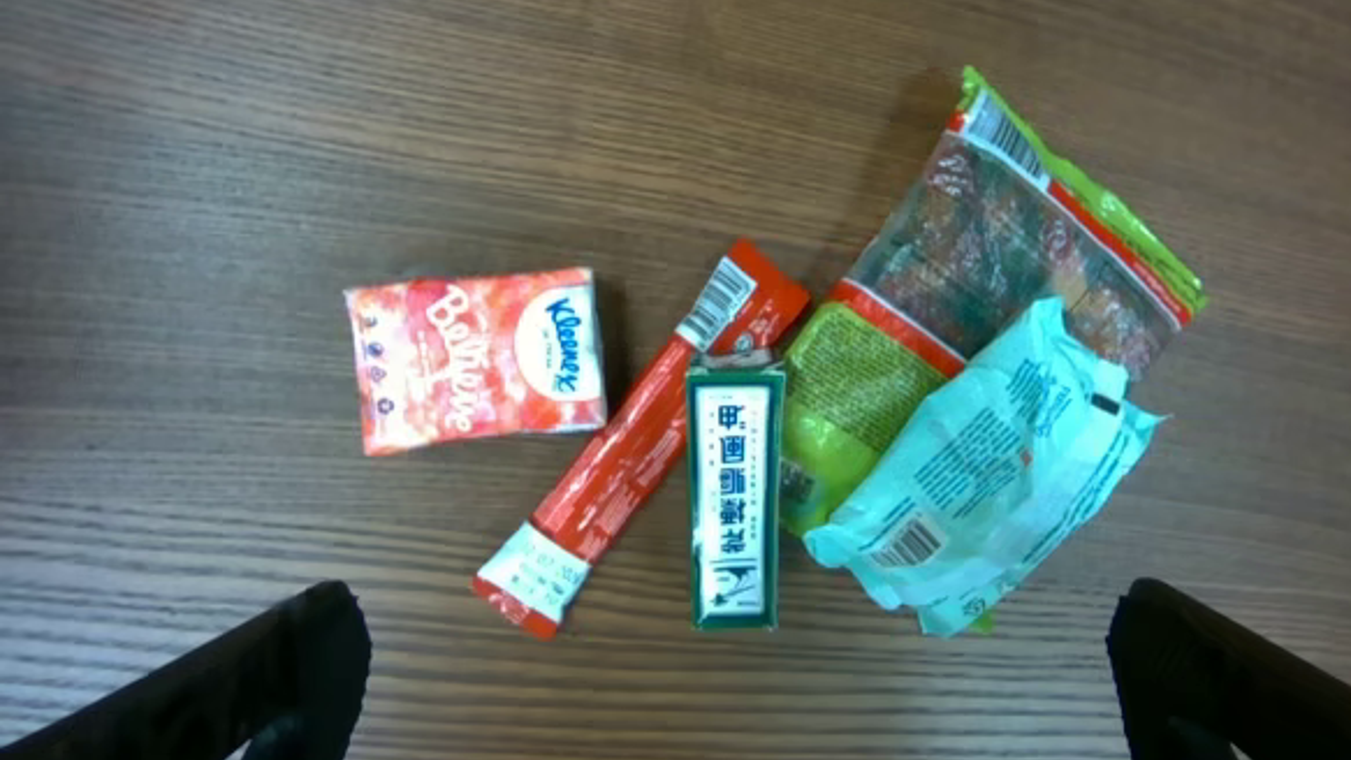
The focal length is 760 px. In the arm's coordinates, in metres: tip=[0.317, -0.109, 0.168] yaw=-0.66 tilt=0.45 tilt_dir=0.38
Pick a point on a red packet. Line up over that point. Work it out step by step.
Red packet: at (476, 346)
Where the gripper would land: (622, 417)
Offset right in the picture ≈ -0.046 m
Offset up in the picture ≈ 0.026 m
Picture right, in the arm's axes = (cos(yaw), sin(yaw)) = (cos(-0.66), sin(-0.66)) = (0.790, -0.613)
Picture up, in the arm's axes = (-sin(yaw), cos(yaw)) = (0.613, 0.790)
Move = offset right × picture right + offset up × picture up = -0.046 × (0.790, -0.613) + 0.026 × (0.613, 0.790) = (-0.020, 0.049) m
Goal = tip + move = (0.317, -0.109) + (-0.020, 0.049) = (0.297, -0.060) m
Length of the move = √((-0.020)² + 0.049²) = 0.053 m
Lined up already (within 0.02 m)? 0.053 ≥ 0.02, so no
